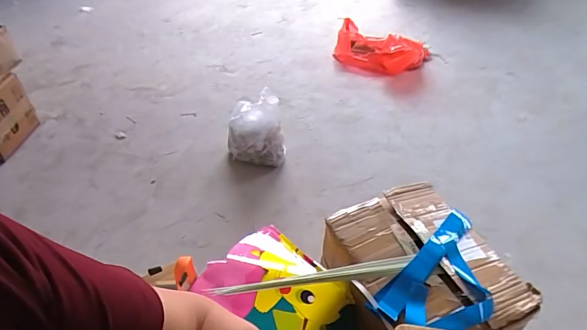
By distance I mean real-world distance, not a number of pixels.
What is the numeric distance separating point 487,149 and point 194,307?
1.717 meters

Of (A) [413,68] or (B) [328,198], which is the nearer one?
(B) [328,198]

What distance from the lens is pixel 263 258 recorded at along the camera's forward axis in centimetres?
108.0

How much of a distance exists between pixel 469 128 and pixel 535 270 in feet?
2.357

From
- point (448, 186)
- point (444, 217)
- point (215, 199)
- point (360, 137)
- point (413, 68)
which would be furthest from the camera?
point (413, 68)

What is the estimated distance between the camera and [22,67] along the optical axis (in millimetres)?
2132

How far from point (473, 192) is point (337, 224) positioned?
0.856 m

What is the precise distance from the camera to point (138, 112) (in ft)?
6.666

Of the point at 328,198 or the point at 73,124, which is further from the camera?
the point at 73,124

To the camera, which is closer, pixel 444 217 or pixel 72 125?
pixel 444 217

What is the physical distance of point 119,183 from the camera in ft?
5.480

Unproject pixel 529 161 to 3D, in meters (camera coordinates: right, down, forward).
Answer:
(0.998, -0.012, 1.765)

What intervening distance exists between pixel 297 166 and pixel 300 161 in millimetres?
44

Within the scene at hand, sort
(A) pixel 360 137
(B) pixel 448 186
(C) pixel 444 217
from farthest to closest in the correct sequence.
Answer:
(A) pixel 360 137, (B) pixel 448 186, (C) pixel 444 217

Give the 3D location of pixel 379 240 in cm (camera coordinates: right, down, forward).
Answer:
(21.5, 19.0, 101.9)

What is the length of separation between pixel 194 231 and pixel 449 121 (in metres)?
1.287

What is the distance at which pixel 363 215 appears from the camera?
107.3cm

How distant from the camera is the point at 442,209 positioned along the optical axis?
3.677 ft

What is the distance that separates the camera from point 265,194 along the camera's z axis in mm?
1671

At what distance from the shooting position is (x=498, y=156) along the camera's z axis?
5.768ft

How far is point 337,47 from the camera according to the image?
2.483 metres

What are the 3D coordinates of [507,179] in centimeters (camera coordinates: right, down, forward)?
(87.0, 6.2, 169.0)

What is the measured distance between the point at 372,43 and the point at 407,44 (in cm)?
21.4
